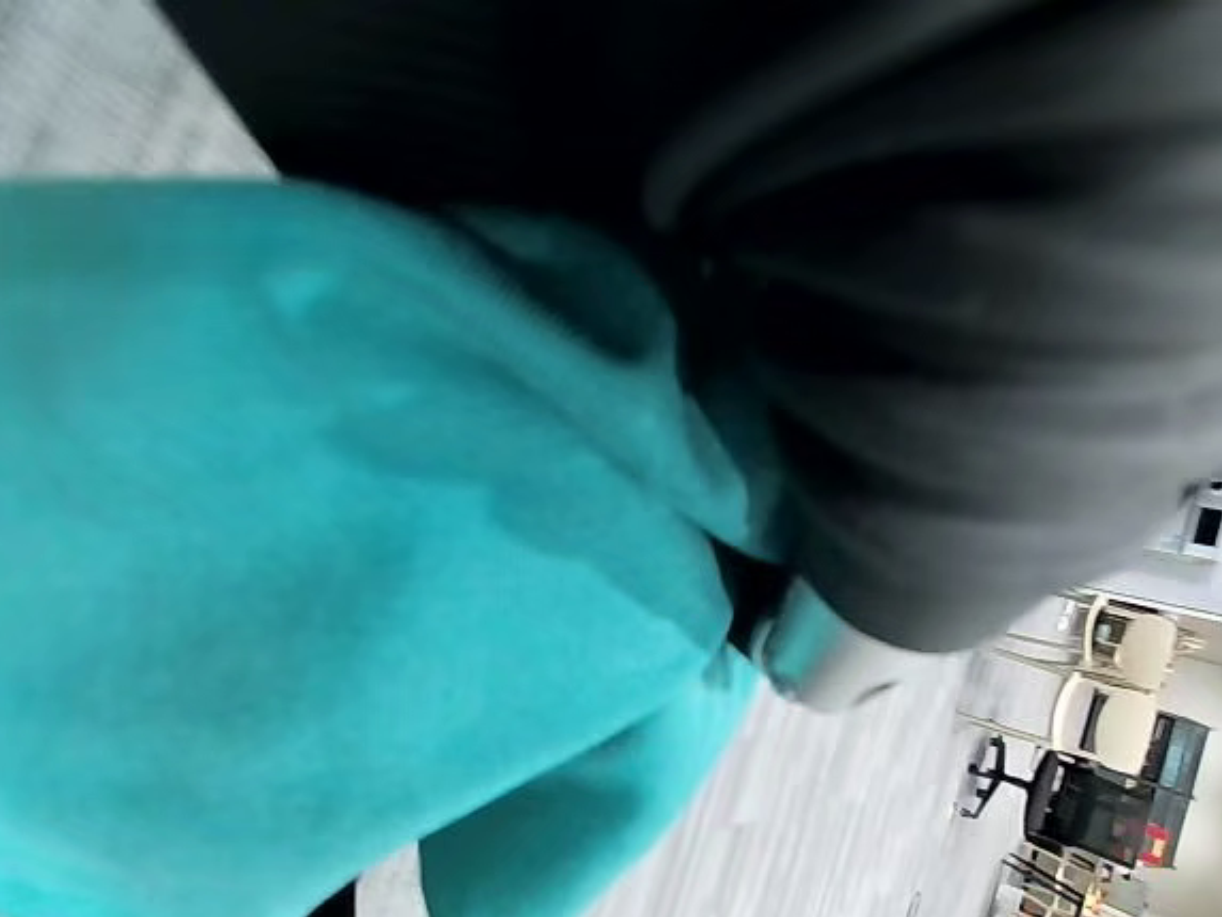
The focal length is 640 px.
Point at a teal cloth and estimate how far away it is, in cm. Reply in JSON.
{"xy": [340, 489], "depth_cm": 7.8}
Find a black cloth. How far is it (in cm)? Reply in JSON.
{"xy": [1003, 233], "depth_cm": 5.2}
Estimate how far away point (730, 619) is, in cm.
9.5
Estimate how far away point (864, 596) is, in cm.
8.3
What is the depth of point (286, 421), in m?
0.08
